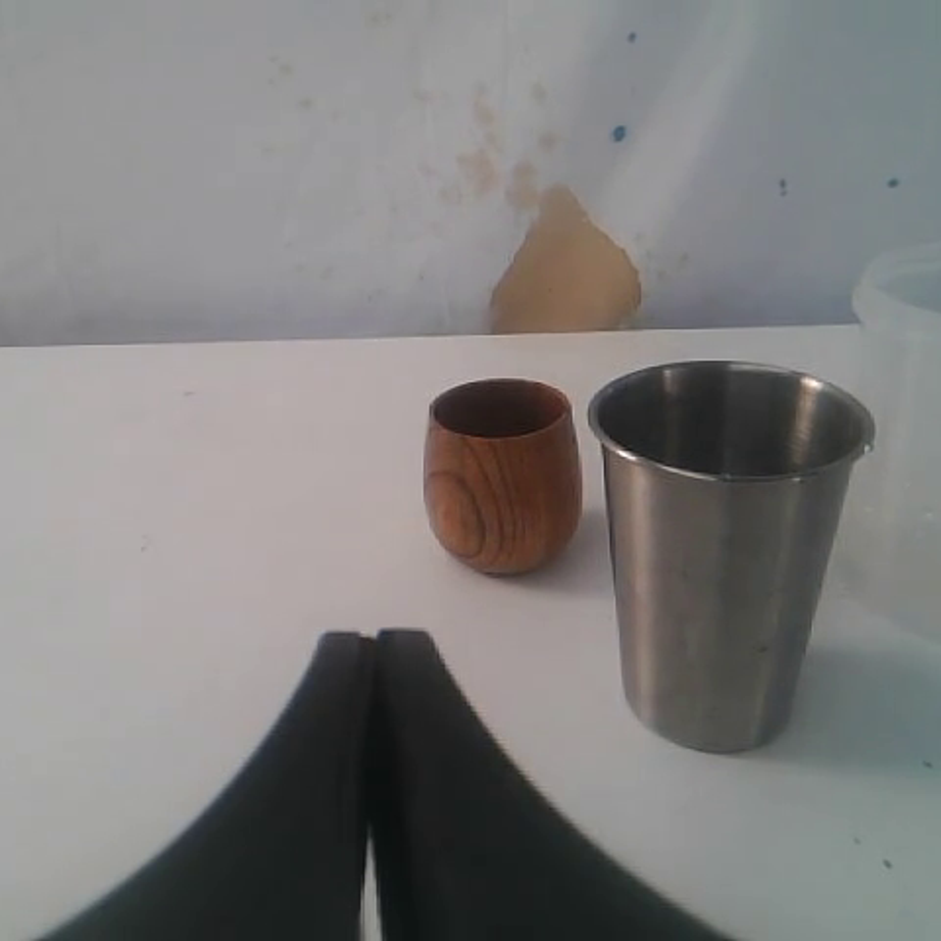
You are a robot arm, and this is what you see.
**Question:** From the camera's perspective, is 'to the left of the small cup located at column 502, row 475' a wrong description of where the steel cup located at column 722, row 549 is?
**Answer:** yes

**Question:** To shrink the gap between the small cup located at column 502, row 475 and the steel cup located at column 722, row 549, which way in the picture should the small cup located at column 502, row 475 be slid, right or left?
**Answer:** right

